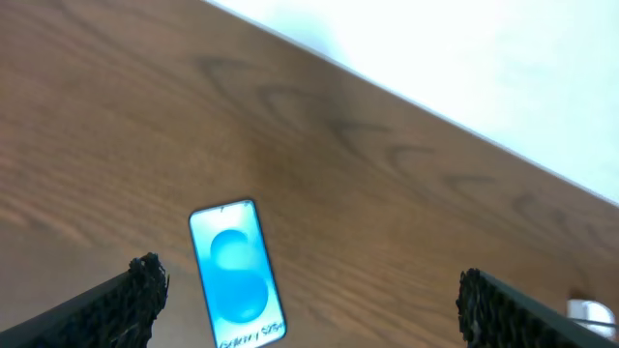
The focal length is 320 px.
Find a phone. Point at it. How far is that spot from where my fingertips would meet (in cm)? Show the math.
Where the fingertips would meet: at (308, 285), depth ≈ 9.5 cm
Phone: at (244, 305), depth ≈ 33.6 cm
Forward = object depth - fingertip depth = 33.6 - 9.5 = 24.1 cm
Right of the fingertips ≈ -7.2 cm
Down from the fingertips ≈ 10.8 cm
Total distance = sqrt(forward^2 + right^2 + down^2) = sqrt(24.1^2 + (-7.2)^2 + 10.8^2) = 27.4 cm
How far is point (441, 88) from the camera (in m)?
0.471
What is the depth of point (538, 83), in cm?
41.4
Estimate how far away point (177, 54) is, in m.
0.405
